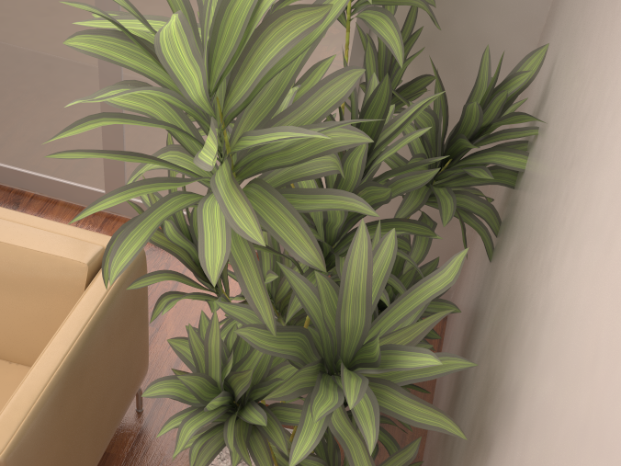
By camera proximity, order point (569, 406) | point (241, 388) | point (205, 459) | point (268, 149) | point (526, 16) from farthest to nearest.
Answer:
point (526, 16) → point (205, 459) → point (241, 388) → point (268, 149) → point (569, 406)

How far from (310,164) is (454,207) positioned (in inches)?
27.3

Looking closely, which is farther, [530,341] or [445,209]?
[445,209]

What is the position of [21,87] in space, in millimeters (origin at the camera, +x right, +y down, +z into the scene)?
(-1241, -620, 3587)

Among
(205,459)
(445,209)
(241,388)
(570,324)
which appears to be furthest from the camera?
(445,209)

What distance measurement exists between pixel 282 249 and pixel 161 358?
0.82 m

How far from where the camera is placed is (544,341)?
4.64 ft

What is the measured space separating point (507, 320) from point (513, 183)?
68cm

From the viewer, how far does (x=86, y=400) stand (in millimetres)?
2367

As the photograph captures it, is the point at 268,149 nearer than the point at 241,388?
Yes

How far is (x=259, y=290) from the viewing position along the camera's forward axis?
1.55 metres

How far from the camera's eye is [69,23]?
3.34 metres

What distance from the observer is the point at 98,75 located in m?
3.45

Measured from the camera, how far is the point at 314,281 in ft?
6.75

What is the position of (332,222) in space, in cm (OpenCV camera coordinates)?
(6, -2, 207)

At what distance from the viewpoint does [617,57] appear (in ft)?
4.79

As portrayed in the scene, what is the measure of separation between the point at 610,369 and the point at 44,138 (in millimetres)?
3211

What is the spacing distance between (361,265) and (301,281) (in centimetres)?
18

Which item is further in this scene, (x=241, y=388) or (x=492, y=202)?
(x=492, y=202)

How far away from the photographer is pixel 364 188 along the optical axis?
2022 mm

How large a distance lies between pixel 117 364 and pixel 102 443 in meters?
0.28

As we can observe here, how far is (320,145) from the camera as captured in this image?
1.59 meters

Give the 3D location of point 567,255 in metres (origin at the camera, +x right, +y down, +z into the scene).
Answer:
(0.45, 0.04, 1.42)
